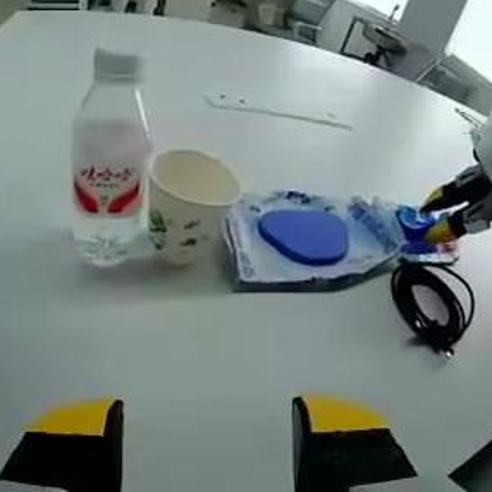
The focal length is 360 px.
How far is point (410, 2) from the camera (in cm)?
231.3
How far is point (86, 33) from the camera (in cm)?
69.9
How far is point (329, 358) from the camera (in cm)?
28.3
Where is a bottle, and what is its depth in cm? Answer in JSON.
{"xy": [112, 145], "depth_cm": 21.4}
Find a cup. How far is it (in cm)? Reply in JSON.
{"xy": [191, 227], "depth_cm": 27.7}
